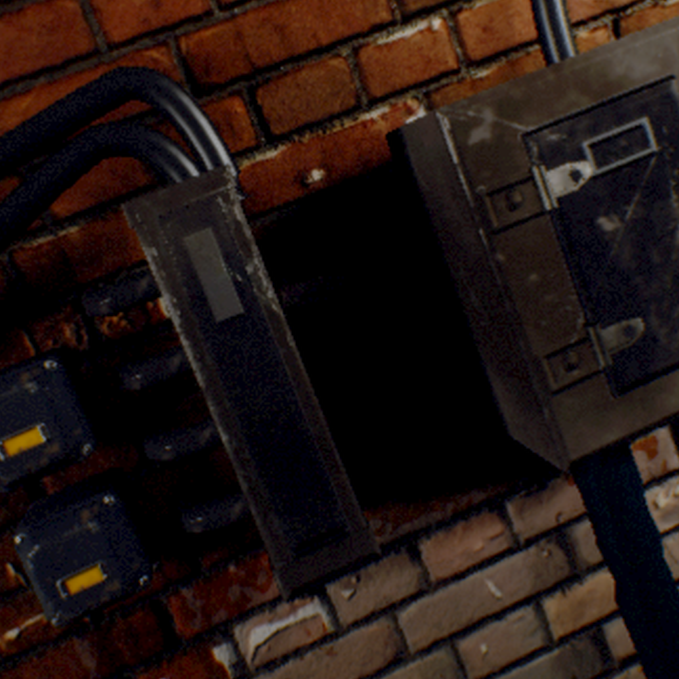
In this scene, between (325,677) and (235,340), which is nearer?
(235,340)

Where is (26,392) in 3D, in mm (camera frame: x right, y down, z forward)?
(-387, 62, 809)

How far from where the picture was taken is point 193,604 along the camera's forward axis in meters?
1.05

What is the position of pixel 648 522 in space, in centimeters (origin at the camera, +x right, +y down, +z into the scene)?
(46, 27, 110)

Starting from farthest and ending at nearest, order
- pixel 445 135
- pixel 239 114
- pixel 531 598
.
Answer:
1. pixel 531 598
2. pixel 239 114
3. pixel 445 135

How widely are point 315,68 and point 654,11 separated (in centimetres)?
54

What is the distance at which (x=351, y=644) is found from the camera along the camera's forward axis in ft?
3.69

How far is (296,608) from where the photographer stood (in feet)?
3.58

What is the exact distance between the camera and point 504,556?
1.16m

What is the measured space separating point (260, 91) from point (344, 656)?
876 mm

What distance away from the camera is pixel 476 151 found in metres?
0.78

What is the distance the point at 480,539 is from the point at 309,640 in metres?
0.31

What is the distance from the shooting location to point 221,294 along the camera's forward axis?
0.80 m

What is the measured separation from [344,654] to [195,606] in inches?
9.9

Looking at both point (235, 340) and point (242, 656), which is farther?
point (242, 656)

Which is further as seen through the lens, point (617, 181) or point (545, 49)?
point (545, 49)

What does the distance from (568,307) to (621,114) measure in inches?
9.3

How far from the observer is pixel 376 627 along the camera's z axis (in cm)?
113

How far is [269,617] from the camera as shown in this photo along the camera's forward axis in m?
1.08

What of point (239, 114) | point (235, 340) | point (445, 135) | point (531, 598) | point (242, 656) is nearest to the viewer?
point (445, 135)

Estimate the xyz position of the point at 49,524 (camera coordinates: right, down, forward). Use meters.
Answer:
(-0.37, 0.23, 0.86)

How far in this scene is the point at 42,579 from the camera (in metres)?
0.85

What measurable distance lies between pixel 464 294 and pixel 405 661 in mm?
617
